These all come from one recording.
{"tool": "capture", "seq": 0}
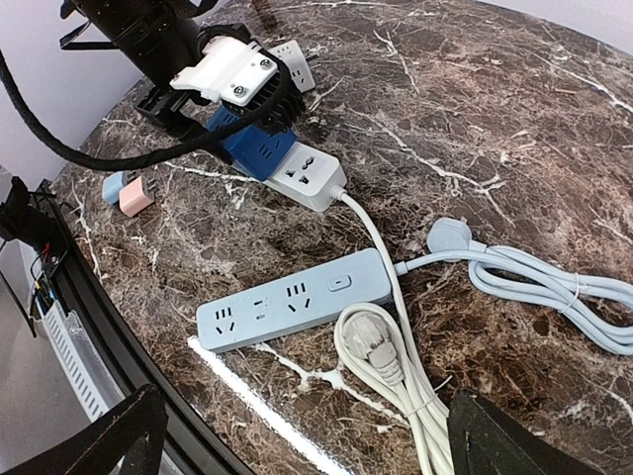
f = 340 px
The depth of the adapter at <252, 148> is 294 millimetres.
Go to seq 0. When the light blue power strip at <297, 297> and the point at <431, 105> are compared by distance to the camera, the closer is the light blue power strip at <297, 297>.
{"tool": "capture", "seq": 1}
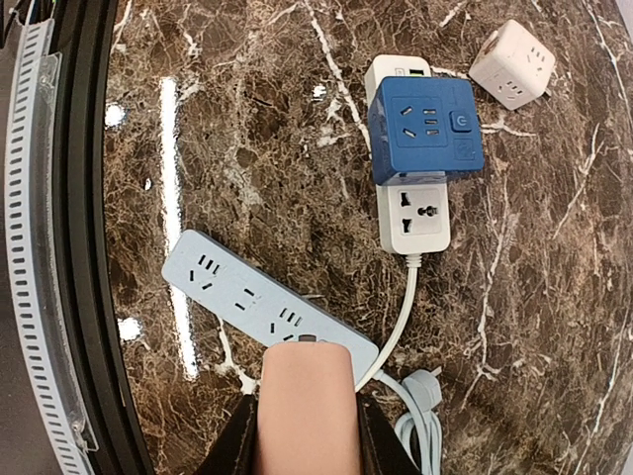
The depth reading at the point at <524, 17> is 277 millimetres.
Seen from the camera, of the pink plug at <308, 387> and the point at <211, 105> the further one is the point at <211, 105>.
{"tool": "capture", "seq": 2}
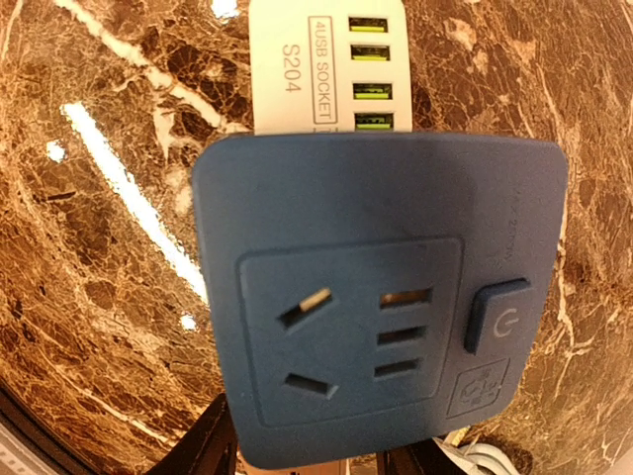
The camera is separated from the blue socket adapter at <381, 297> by 46 millimetres.
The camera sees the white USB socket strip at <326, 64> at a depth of 91 millimetres.
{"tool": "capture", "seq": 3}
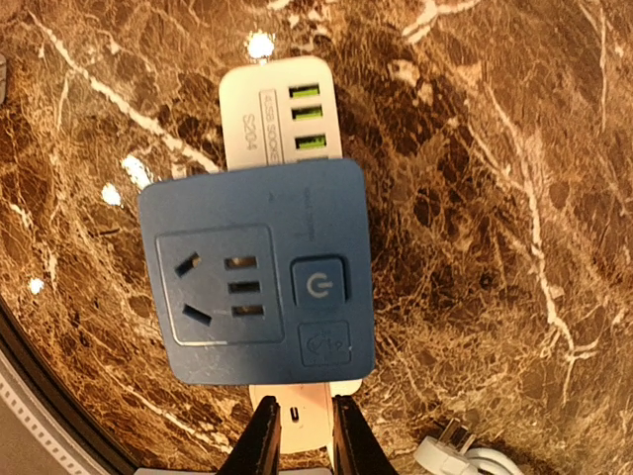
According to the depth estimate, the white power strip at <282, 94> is 131 millimetres from the camera.
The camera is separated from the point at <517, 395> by 184 millimetres.
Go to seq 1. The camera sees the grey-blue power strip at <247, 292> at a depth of 238 millimetres.
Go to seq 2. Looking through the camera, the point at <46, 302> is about 137 millimetres away.
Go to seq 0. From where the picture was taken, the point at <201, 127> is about 251 millimetres away.
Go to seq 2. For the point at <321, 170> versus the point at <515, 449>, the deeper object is the point at <515, 449>.
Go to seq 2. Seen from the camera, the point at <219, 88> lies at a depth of 118 millimetres.
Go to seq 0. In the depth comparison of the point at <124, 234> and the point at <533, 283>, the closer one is the point at <533, 283>.
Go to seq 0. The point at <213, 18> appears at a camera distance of 660 millimetres.
